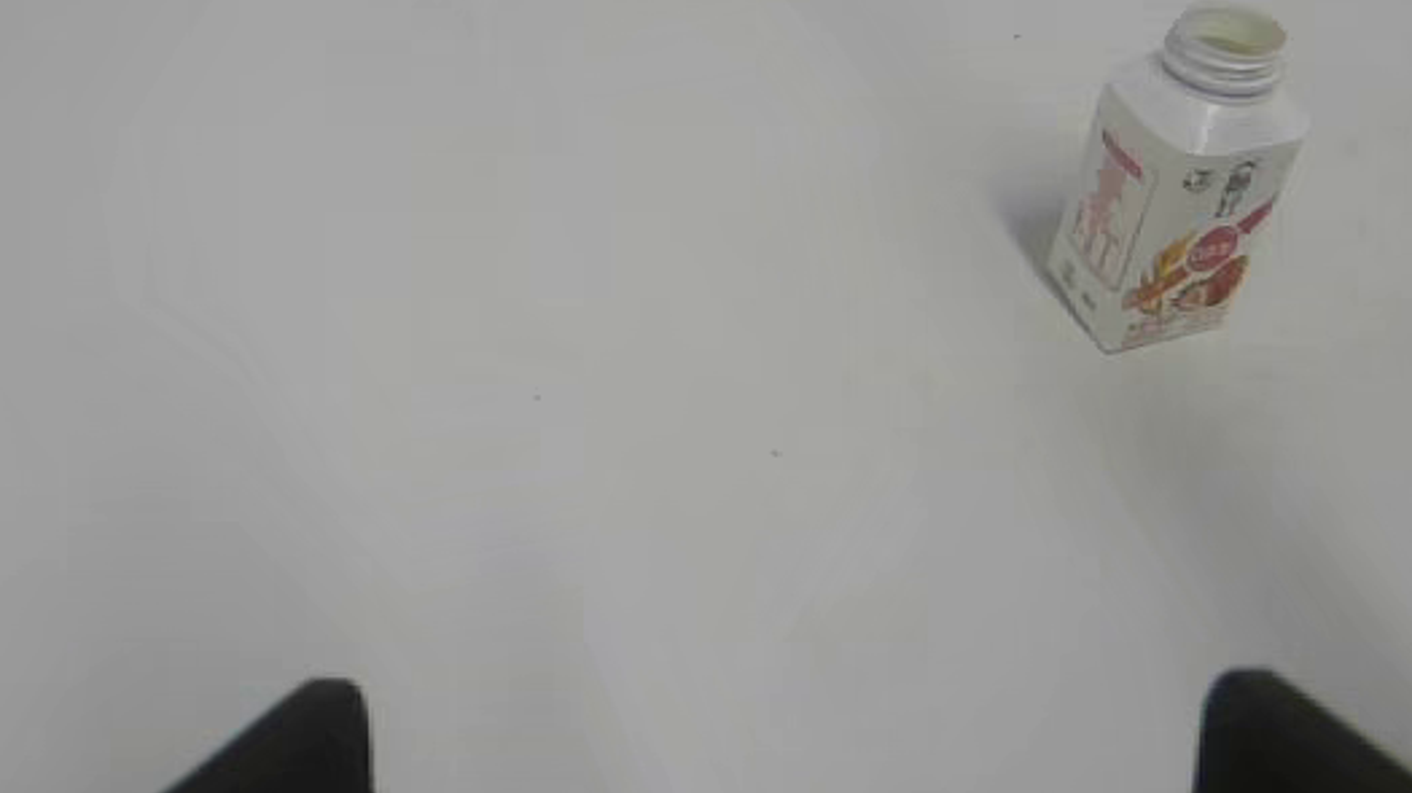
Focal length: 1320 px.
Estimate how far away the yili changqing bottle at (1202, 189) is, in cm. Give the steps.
Physical size ≈ 5.6 cm
Opposite edges: (1086, 141), (1270, 217)
Apparent size = √((1270 − 1086)² + (217 − 141)²) = 199 px
Depth = focal length × physical size / apparent size = 1320 × 5.6 / 199 = 37.1 cm
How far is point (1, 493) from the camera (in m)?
0.360
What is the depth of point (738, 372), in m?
0.397
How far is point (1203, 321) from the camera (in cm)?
40.6
